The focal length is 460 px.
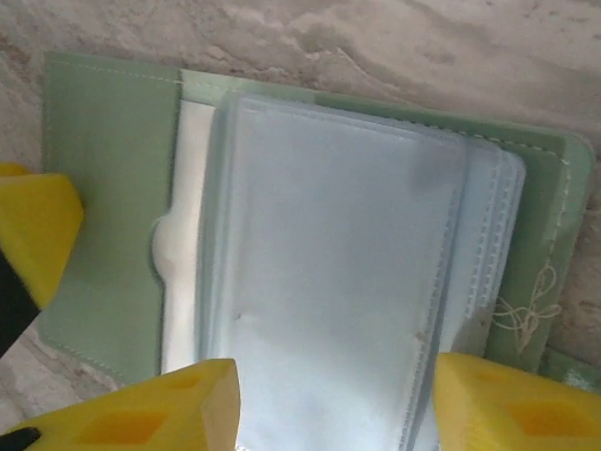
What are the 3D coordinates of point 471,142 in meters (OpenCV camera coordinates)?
(0.034, -0.017, 0.090)

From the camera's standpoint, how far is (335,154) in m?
0.11

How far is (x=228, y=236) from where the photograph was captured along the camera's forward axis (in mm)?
128

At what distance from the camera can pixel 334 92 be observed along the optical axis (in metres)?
0.10

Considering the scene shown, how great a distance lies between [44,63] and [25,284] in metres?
0.08

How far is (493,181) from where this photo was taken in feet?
0.29

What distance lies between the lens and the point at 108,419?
0.07 m

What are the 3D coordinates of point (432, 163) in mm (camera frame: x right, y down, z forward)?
(27, -13, 94)

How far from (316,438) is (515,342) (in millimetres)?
58

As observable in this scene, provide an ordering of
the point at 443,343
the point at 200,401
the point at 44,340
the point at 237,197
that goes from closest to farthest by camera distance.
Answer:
1. the point at 200,401
2. the point at 443,343
3. the point at 237,197
4. the point at 44,340

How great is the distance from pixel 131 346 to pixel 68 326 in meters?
0.04

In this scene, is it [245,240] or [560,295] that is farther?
[245,240]

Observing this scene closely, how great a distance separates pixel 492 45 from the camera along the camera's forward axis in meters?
0.09

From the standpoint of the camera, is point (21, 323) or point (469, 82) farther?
point (21, 323)

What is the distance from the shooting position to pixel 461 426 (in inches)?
3.02

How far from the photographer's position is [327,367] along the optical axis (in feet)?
0.38

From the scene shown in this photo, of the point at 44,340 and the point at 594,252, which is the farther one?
the point at 44,340

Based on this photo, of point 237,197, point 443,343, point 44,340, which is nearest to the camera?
point 443,343

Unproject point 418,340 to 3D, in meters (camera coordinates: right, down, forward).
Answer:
(0.026, 0.026, 0.103)

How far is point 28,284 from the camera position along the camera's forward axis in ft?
0.41

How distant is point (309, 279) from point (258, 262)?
16mm

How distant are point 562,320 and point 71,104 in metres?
0.16

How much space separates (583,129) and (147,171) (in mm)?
117
